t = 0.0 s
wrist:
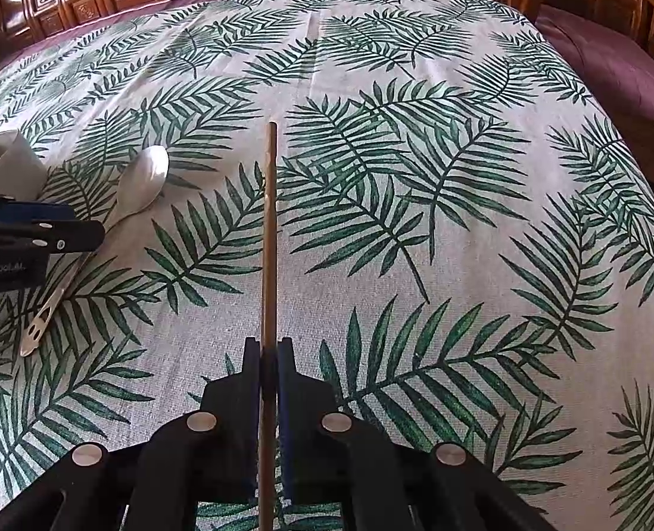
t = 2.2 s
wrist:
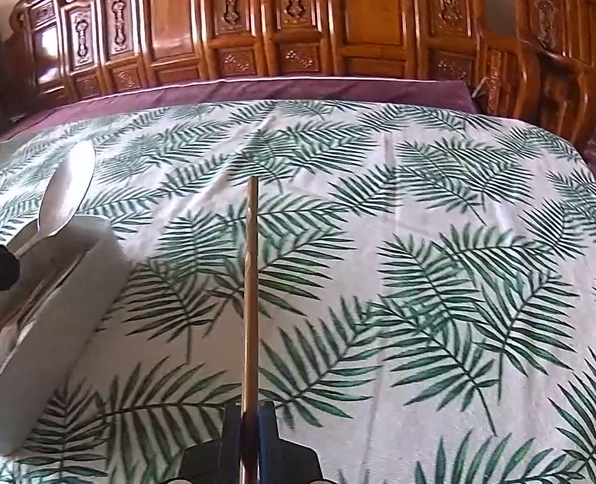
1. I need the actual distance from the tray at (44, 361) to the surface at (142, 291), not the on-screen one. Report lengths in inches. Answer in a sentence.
From the tray at (44, 361) to the surface at (142, 291) it is 4.1 inches.
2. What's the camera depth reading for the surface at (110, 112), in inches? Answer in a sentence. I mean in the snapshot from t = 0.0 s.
The z-distance from the camera to the surface at (110, 112) is 11.5 inches.
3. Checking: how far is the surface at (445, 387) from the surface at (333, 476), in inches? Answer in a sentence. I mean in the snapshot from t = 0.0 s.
The 3D distance between the surface at (445, 387) and the surface at (333, 476) comes to 3.8 inches.
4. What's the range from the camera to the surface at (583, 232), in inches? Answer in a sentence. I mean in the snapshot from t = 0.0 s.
The distance between the lens and the surface at (583, 232) is 7.6 inches.
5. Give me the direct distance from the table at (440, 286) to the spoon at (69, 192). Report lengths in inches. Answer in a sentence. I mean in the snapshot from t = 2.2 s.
In the real scene, the table at (440, 286) and the spoon at (69, 192) are separated by 10.2 inches, point to point.
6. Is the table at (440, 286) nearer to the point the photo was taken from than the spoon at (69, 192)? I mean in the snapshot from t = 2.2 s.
Nope
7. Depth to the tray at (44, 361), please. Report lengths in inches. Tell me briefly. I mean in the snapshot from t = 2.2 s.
The depth at the tray at (44, 361) is 8.5 inches.
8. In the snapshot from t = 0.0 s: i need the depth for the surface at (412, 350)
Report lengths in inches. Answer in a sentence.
The surface at (412, 350) appears at a camera distance of 6.3 inches.
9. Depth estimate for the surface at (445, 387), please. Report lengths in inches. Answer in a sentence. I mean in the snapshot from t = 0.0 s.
The surface at (445, 387) lies at roughly 5.9 inches from the camera.
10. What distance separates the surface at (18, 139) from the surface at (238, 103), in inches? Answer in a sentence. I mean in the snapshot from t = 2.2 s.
The real-world distance between the surface at (18, 139) and the surface at (238, 103) is approximately 24.4 inches.
